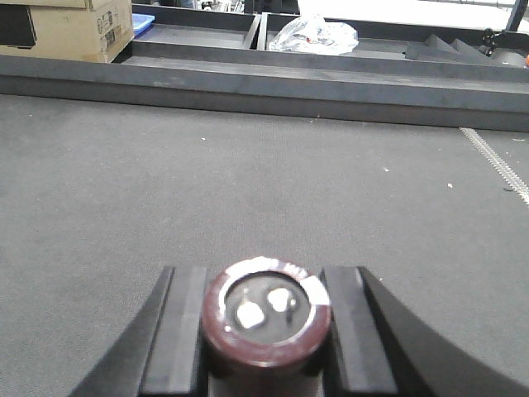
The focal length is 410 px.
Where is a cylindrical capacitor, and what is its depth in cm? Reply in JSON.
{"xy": [267, 308], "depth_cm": 9.2}
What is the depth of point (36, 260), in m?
0.445
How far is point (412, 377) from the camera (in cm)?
7.0
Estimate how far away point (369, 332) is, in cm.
8.7
